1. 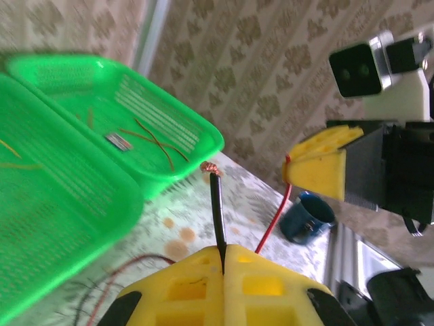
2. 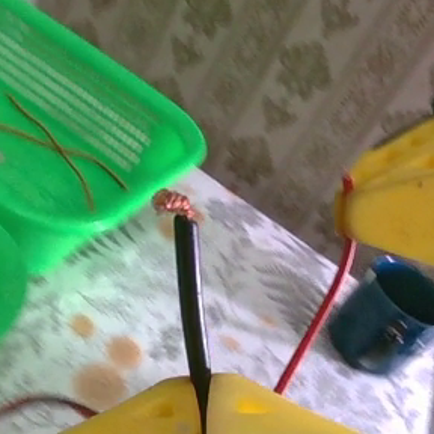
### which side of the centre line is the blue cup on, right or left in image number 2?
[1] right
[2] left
1

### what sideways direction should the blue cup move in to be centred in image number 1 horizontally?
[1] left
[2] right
1

